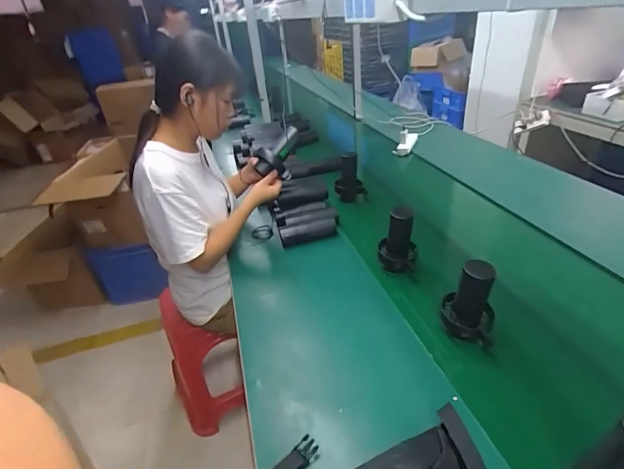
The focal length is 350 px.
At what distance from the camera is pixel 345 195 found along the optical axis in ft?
4.047

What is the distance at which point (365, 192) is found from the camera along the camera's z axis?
3.987 ft

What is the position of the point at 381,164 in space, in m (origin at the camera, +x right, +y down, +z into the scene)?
(0.323, -0.326, 1.636)

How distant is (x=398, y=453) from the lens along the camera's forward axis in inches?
17.84

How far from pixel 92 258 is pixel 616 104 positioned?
267.7 cm

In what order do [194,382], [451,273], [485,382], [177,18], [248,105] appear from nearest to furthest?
[485,382] < [451,273] < [194,382] < [177,18] < [248,105]

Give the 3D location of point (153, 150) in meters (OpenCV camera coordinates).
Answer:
(-0.394, -0.209, 0.877)

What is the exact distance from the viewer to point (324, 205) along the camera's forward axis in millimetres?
1098

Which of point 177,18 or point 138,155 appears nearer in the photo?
point 138,155

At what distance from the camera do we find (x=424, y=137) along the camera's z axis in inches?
69.89

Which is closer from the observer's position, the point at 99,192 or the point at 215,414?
the point at 215,414

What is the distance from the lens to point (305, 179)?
1.200 meters

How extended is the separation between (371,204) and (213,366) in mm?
1078

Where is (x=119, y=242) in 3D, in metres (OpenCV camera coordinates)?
(-0.989, 0.041, 1.816)

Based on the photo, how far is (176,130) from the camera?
0.904m

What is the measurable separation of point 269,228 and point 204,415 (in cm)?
73.4

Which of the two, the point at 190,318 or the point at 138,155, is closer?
the point at 138,155

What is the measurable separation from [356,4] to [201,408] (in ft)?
4.268

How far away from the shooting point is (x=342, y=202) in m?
1.259

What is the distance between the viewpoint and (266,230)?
1.089 meters

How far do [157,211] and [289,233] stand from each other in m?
0.350

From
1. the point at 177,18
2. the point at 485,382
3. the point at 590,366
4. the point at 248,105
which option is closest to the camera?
the point at 590,366

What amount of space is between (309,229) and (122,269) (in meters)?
1.325
